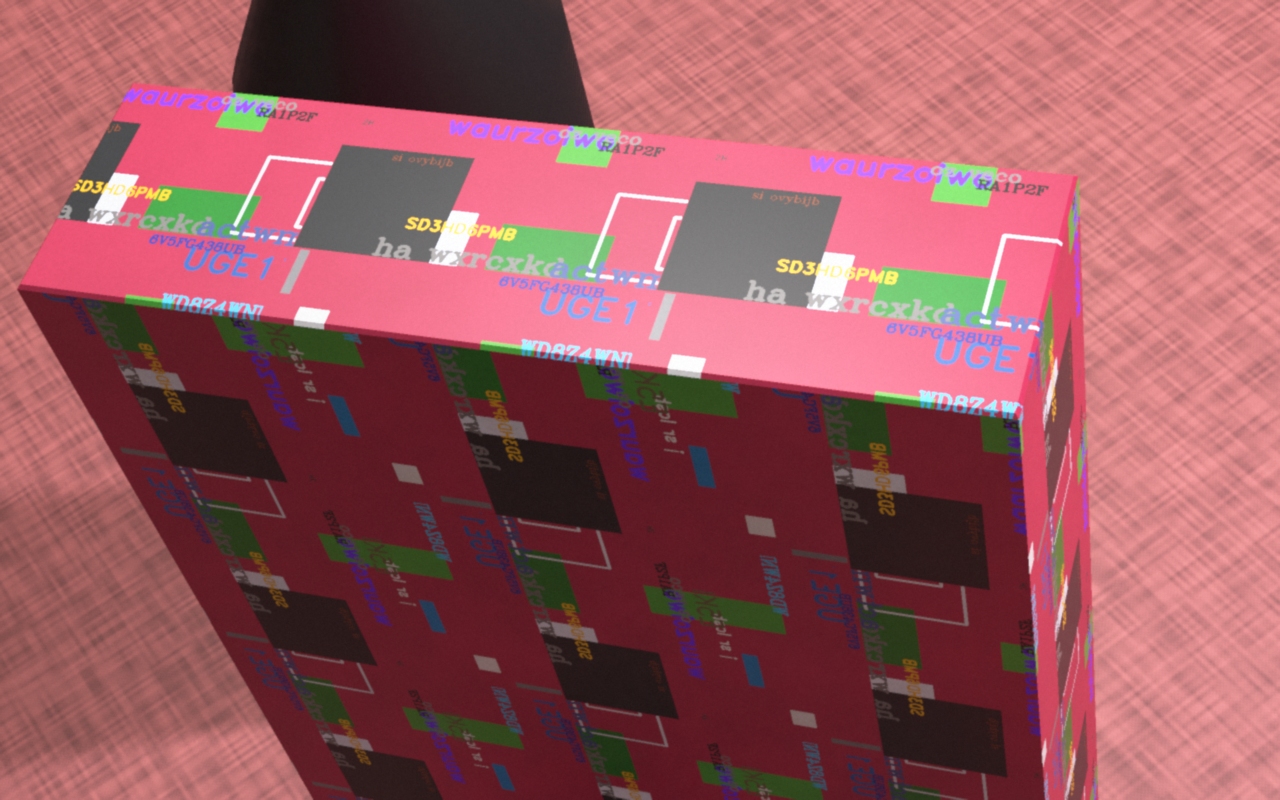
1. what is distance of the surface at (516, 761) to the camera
0.575 meters
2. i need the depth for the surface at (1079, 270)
0.455 meters
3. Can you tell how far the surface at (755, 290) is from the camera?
0.432 meters
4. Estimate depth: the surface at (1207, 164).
0.841 meters
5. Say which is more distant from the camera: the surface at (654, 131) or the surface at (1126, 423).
the surface at (654, 131)
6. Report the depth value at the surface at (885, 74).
0.896 meters
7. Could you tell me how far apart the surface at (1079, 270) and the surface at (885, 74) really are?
0.452 meters
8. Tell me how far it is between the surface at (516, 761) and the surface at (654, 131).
0.377 meters
